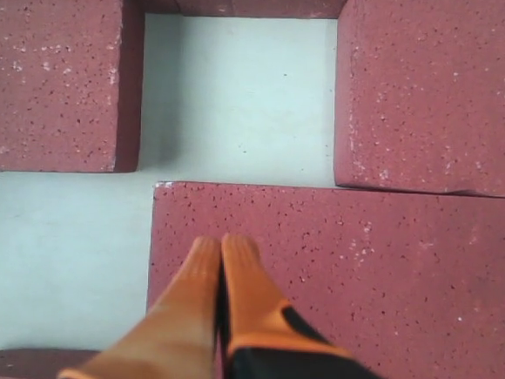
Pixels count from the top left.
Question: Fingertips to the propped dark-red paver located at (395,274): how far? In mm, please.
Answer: 160

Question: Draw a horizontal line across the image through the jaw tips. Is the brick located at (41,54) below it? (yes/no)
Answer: no

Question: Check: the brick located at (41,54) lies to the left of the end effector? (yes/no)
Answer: yes

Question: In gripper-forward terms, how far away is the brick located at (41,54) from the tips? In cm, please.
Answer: 17.5

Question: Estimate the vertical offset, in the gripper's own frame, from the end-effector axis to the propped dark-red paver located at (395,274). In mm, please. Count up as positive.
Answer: -76

